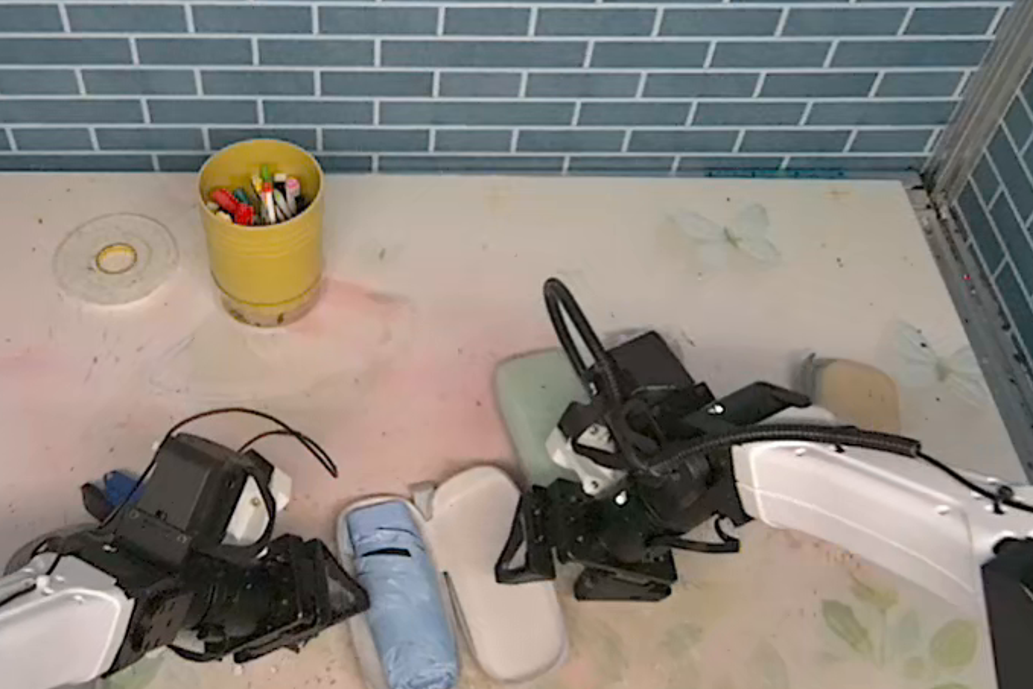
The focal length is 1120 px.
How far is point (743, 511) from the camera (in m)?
0.66
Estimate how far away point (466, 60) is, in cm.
114.6
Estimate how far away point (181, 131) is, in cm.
121.8
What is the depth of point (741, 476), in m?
0.65
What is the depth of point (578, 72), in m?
1.17
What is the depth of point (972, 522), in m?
0.53
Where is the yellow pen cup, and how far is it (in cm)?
(263, 196), 101.2 cm
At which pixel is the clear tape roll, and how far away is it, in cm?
(119, 257), 115.8 cm
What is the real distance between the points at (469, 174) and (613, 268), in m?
0.20
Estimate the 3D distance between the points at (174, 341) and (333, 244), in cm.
19.3
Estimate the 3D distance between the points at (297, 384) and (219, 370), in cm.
8.0
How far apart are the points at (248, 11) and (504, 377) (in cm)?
43.6
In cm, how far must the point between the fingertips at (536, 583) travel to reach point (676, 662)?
13.1
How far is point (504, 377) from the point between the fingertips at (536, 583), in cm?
20.7
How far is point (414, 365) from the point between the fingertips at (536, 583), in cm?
26.3
